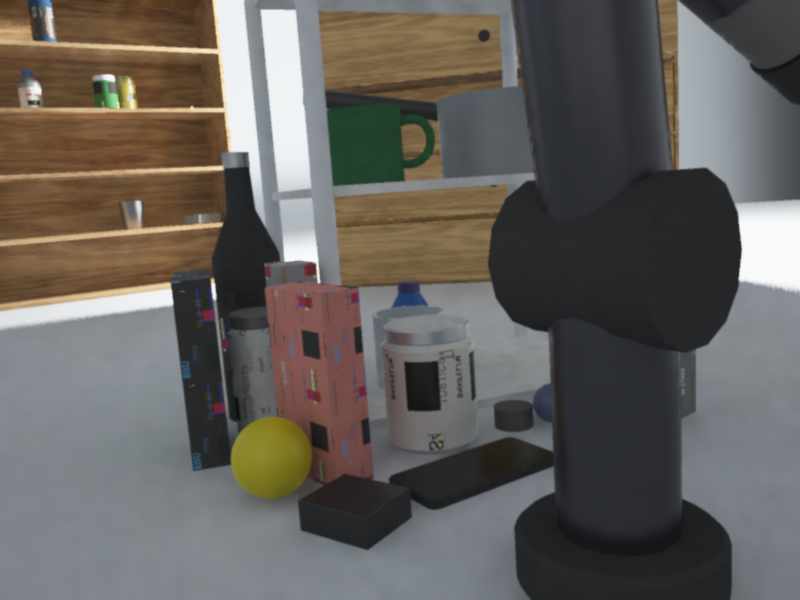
estimated 3D distance, the cylinder at (513, 415) to the surface at (319, 240) ... 0.259 m
estimated 3D distance, the surface at (31, 106) to the surface at (530, 594) ... 2.053 m
estimated 3D distance, the box at (355, 510) to the jar at (429, 383) ... 0.173 m
estimated 3D distance, the surface at (132, 341) to the phone at (472, 472) ... 0.939 m
estimated 3D distance, the surface at (338, 215) to the surface at (267, 370) ... 1.167 m
range to the box at (355, 510) ... 0.500 m
